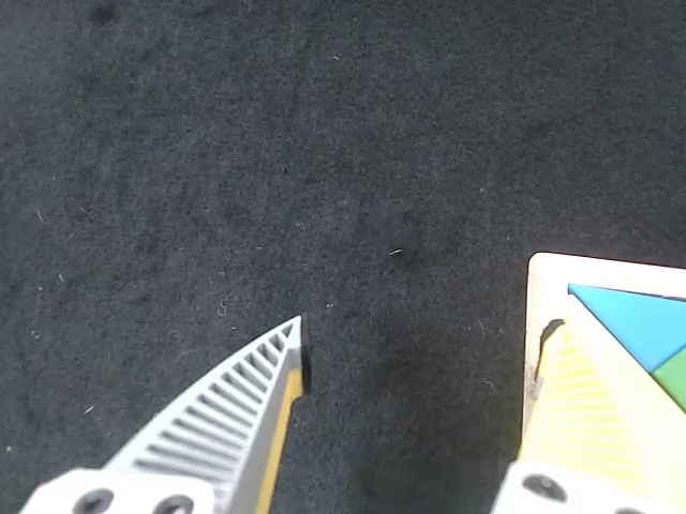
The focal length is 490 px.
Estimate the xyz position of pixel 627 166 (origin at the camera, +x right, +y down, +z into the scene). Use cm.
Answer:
(10.7, -3.1, 17.7)

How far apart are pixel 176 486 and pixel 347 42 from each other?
7.29 inches

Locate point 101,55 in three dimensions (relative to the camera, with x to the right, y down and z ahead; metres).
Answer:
(-0.100, -0.086, 0.214)

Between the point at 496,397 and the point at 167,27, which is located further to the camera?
the point at 167,27

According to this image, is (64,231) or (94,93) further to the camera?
(94,93)

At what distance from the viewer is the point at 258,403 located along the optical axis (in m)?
0.099

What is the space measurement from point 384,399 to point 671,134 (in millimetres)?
144

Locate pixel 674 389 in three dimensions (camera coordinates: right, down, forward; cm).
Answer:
(10.2, 4.1, 14.4)

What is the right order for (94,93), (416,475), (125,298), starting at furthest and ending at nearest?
(94,93) → (125,298) → (416,475)

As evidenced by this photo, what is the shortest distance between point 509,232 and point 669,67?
3.88 inches

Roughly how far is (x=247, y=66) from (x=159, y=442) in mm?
165

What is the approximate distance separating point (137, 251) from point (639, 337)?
0.170 metres

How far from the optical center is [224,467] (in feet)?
0.270

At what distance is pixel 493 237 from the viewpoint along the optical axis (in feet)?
0.562

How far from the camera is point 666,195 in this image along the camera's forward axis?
173mm

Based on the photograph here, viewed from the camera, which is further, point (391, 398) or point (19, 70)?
point (19, 70)

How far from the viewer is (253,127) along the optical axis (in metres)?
0.195

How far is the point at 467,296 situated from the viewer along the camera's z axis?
164mm

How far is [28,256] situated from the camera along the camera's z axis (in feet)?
0.594

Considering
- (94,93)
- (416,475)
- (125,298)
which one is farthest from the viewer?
(94,93)

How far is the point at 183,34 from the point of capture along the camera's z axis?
8.48 inches

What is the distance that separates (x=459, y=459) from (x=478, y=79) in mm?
141

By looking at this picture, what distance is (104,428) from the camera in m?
0.157
